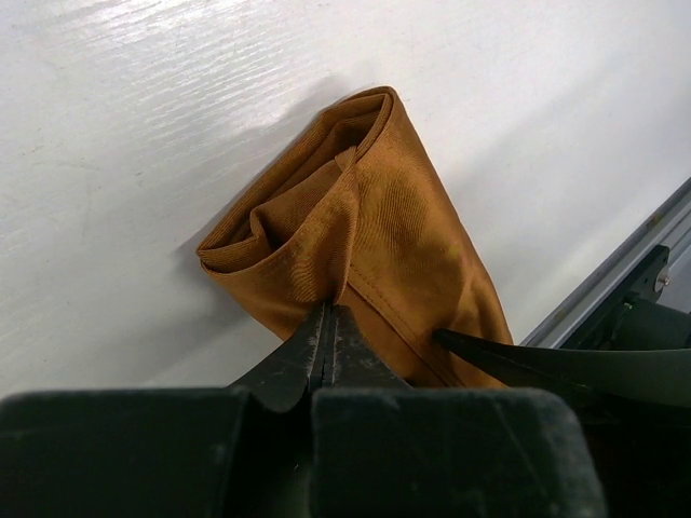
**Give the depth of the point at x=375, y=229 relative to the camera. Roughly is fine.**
around 16 cm

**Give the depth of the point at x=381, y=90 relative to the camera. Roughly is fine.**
around 15 cm

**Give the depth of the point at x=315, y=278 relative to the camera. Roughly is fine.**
around 14 cm

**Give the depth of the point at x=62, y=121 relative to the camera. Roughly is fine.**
around 11 cm

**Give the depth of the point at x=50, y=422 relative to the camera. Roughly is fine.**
around 3 cm

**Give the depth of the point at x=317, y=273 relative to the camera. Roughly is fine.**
around 14 cm

